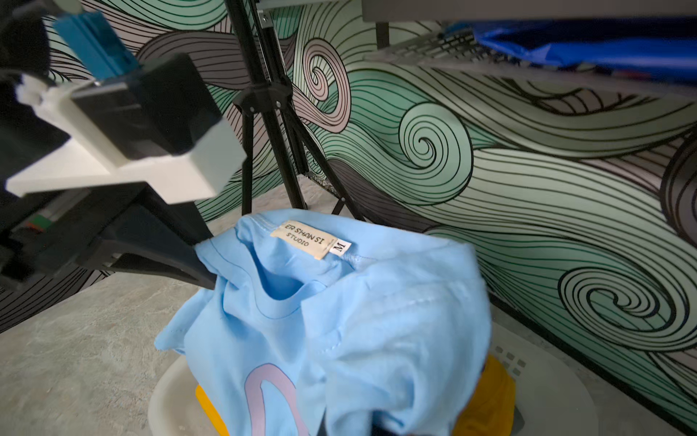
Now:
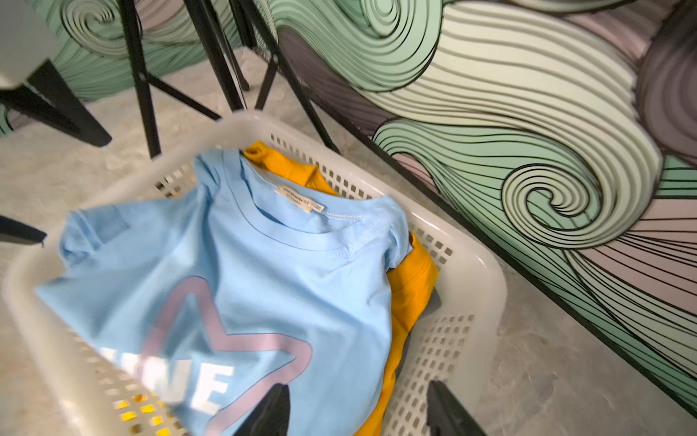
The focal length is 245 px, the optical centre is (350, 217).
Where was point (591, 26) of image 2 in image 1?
[607, 167]
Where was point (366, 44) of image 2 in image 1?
[407, 172]
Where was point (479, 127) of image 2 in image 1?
[523, 235]
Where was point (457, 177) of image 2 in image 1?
[509, 276]
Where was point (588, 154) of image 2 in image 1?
[642, 261]
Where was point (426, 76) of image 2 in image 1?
[464, 196]
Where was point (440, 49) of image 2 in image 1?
[475, 177]
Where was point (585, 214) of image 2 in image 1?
[659, 315]
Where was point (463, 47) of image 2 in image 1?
[495, 177]
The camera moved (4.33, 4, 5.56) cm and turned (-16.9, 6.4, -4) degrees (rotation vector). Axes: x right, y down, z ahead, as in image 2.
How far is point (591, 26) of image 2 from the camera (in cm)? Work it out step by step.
Match in image 1: (607, 167)
Lens distortion: small, but non-square pixels can throw off triangulation
Estimated depth: about 19.6 cm
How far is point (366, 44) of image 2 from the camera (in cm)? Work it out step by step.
Match in image 1: (407, 172)
Lens distortion: small, but non-square pixels can throw off triangulation
Estimated depth: about 36.7 cm
